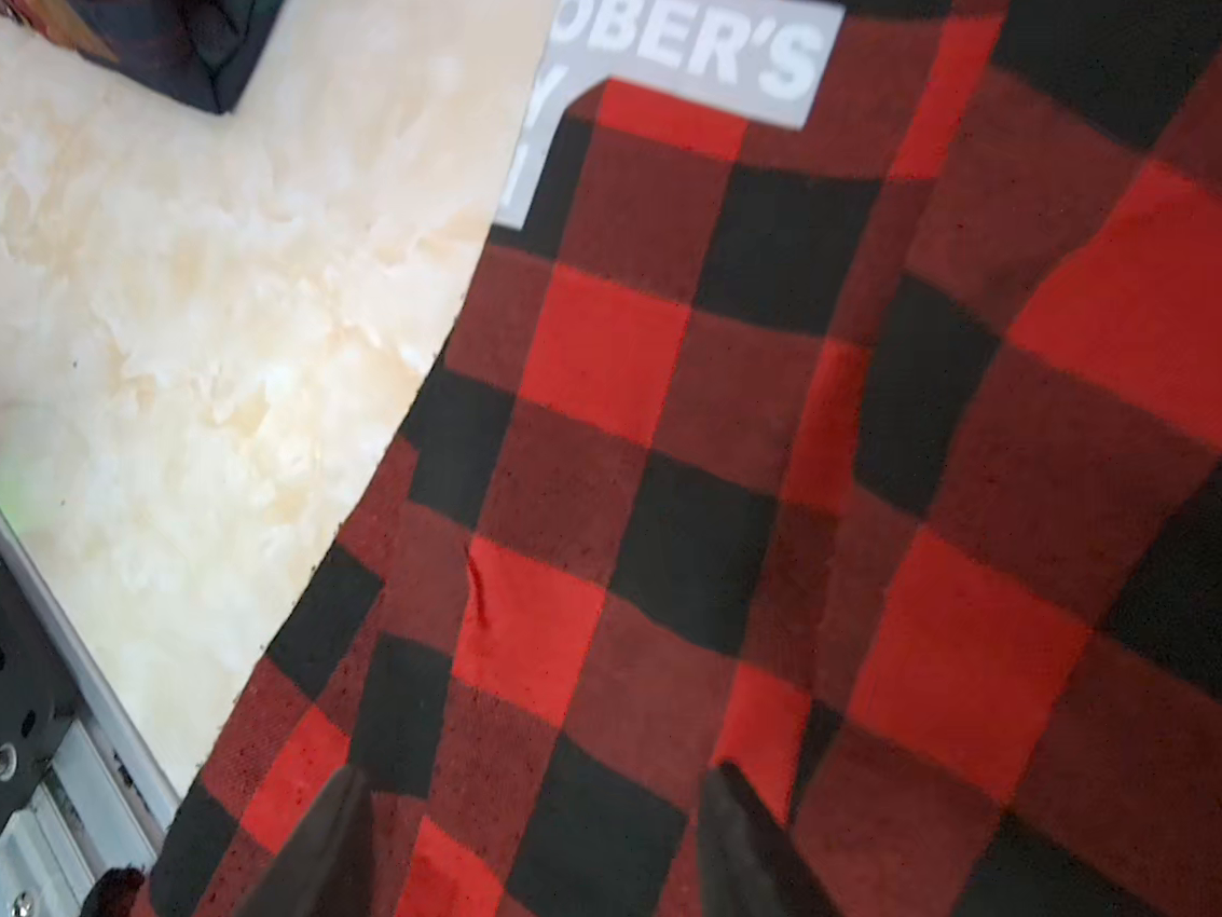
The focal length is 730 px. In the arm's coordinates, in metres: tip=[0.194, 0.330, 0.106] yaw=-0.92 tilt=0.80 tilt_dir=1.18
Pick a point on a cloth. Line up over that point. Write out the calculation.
Cloth: pixel (976, 457)
Going straight down, the gripper lands at: (692, 691)
Error right in the picture ≈ 0.062 m
Error up in the picture ≈ 0.046 m
Picture right, in the arm's axes = (cos(yaw), sin(yaw)) = (cos(-0.92), sin(-0.92)) = (0.606, -0.796)
Picture up, in the arm's axes = (-sin(yaw), cos(yaw)) = (0.796, 0.606)
Move = error right · picture right + error up · picture up = 0.062 · (0.606, -0.796) + 0.046 · (0.796, 0.606) = (0.074, -0.021) m
New position = tip + move = (0.194, 0.330) + (0.074, -0.021) = (0.268, 0.309) m
Length of the move = √(0.074² + (-0.021)²) = 0.077 m
Lined up to begin with (within 0.02 m)? 0.077 ≥ 0.02, so no
